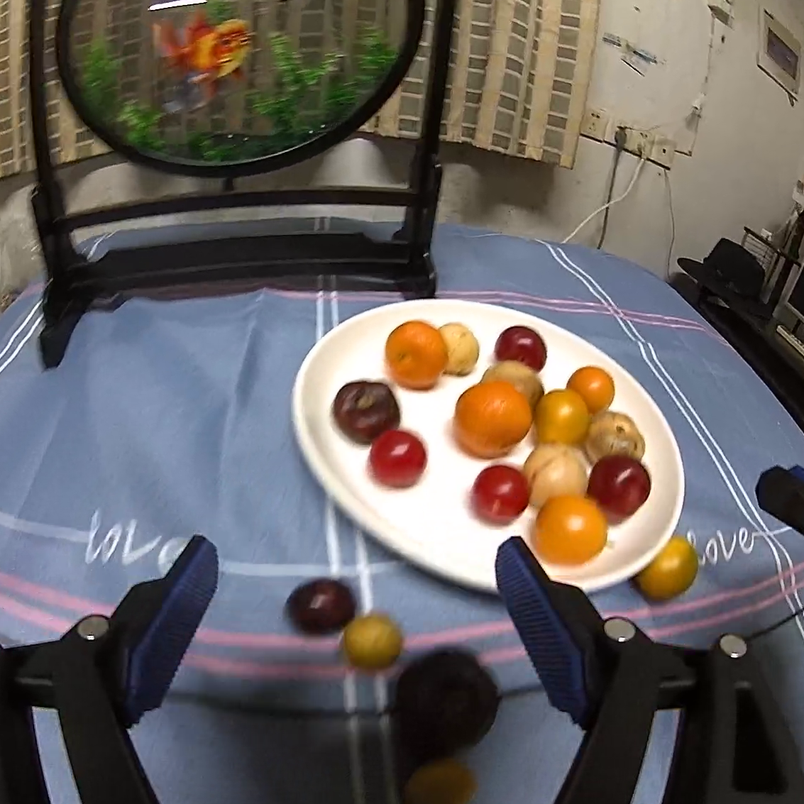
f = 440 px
From the image, the width of the small glossy red tomato at column 396, row 452 is estimated at 30mm.
Measured from the camera, the small glossy red tomato at column 396, row 452 is 223mm away.
The actual distance between the white plate at column 427, row 523 and the small glossy red tomato at column 396, row 452 is close to 41mm.
